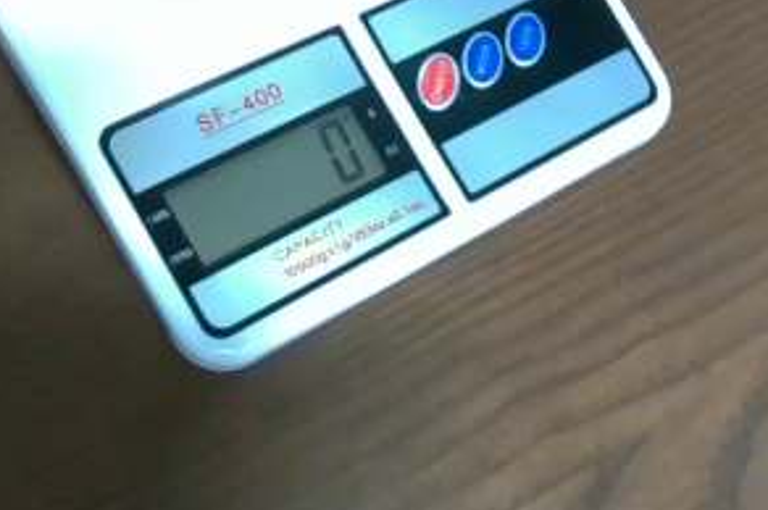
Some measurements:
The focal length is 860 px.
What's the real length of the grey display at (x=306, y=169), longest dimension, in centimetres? Around 5.0 cm, longest side.
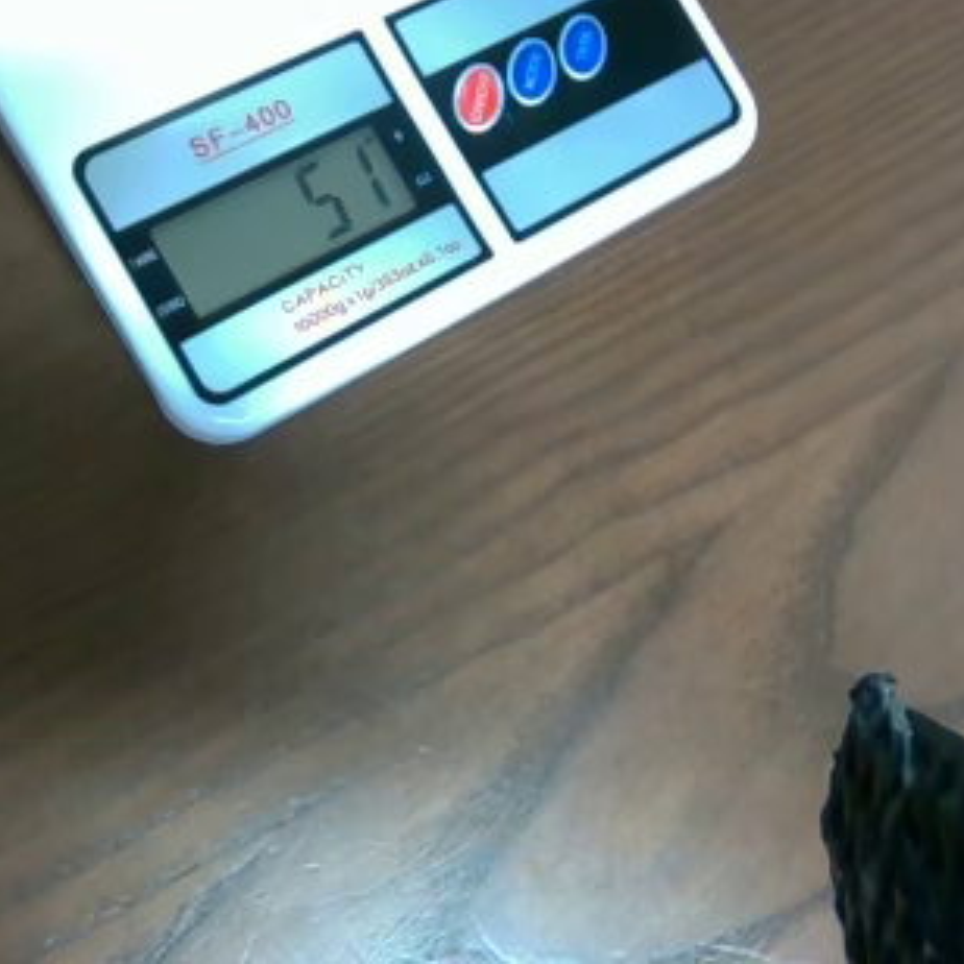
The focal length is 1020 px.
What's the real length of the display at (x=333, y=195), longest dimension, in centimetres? Around 5.0 cm, longest side.
